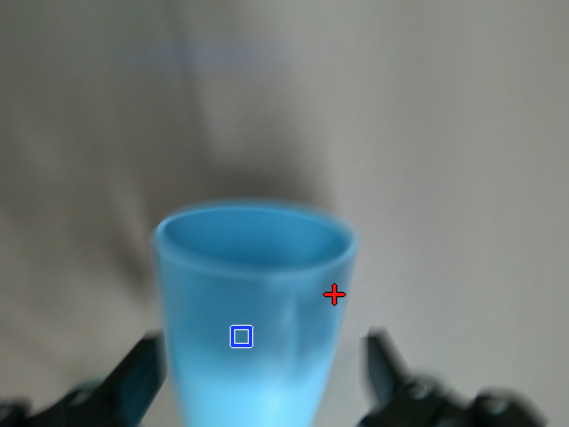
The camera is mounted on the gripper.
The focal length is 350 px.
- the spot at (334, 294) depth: 13 cm
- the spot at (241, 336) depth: 11 cm
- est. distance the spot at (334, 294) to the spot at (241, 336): 4 cm
